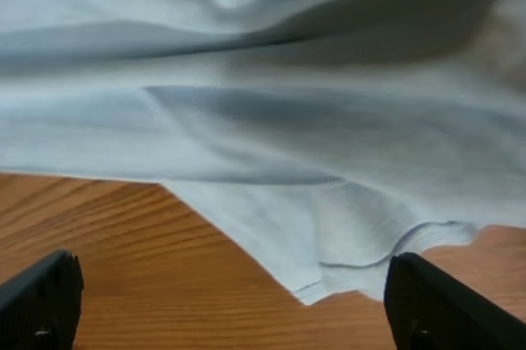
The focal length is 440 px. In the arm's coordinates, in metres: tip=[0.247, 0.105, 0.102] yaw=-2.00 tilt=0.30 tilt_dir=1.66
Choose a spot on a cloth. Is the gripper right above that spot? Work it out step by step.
Cloth: at (295, 42)
Where the gripper would land: (309, 41)
Offset right in the picture ≈ -0.006 m
Offset up in the picture ≈ -0.002 m
Picture right, in the arm's axes = (cos(yaw), sin(yaw)) = (cos(-2.00), sin(-2.00)) = (-0.416, -0.909)
Picture up, in the arm's axes = (-sin(yaw), cos(yaw)) = (0.909, -0.416)
Move = offset right · picture right + offset up · picture up = -0.006 · (-0.416, -0.909) + (-0.002) · (0.909, -0.416) = (0.001, 0.006) m
New position = tip + move = (0.247, 0.105) + (0.001, 0.006) = (0.248, 0.111) m
Length of the move = √(0.001² + 0.006²) = 0.006 m
Lined up (within 0.02 m)? 0.006 < 0.02, so yes
